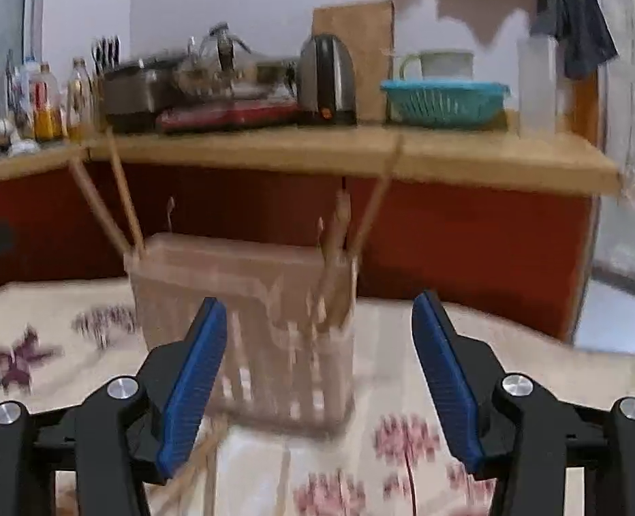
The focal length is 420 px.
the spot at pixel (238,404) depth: 0.335 m
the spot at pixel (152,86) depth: 1.053 m
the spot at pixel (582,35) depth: 0.717 m
